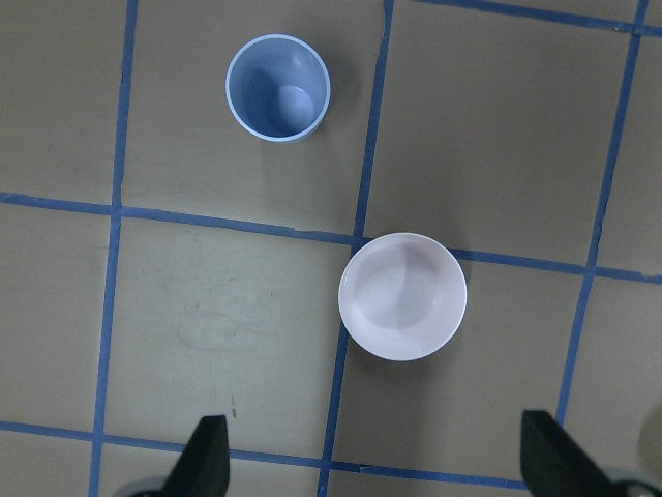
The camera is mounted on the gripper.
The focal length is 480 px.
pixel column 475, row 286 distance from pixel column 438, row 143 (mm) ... 149
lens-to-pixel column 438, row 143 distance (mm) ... 469
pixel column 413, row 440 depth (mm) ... 504
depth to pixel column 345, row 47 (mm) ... 457
